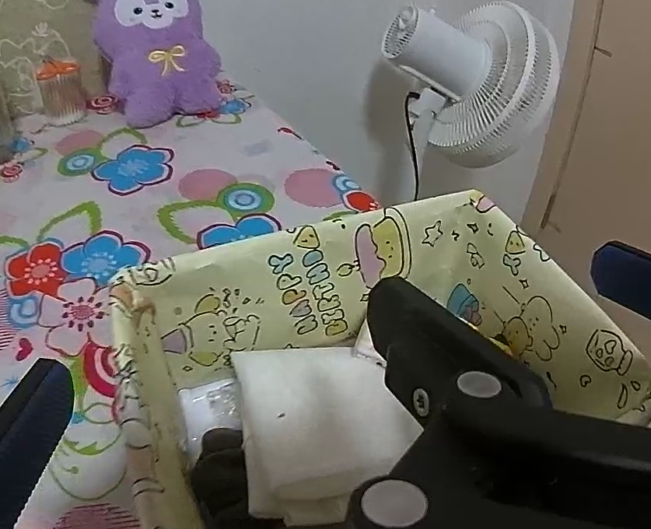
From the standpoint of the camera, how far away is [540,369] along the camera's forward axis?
0.222m

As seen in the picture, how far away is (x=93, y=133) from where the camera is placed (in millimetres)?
500

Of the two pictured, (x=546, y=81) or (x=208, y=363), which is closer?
(x=208, y=363)

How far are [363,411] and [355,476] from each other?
30 mm

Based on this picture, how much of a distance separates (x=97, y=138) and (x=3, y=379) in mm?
335

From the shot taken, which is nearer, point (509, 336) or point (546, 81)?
point (509, 336)

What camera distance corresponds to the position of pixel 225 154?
1.536ft

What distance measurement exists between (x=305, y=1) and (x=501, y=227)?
598mm

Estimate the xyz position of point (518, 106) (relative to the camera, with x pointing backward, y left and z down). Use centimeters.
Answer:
(-62.9, -28.6, -22.0)

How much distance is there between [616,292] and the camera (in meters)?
0.140

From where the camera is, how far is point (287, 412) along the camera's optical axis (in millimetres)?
182

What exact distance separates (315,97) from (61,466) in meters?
0.717

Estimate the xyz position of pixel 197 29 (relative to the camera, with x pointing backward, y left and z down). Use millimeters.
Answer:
(-520, 151, -288)

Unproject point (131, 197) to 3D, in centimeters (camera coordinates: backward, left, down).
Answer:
(-40.7, 17.6, -6.0)

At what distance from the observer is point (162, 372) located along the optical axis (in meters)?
0.215

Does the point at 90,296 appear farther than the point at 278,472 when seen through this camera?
Yes

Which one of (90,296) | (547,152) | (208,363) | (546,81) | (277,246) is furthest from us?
(547,152)

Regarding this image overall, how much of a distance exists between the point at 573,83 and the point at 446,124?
577 mm

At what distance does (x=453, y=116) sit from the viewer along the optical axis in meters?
0.732

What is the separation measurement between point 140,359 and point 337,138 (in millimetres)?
760

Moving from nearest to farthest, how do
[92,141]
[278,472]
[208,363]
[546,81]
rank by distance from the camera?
[278,472], [208,363], [92,141], [546,81]

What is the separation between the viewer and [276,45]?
0.699 m

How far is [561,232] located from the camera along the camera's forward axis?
49.20 inches
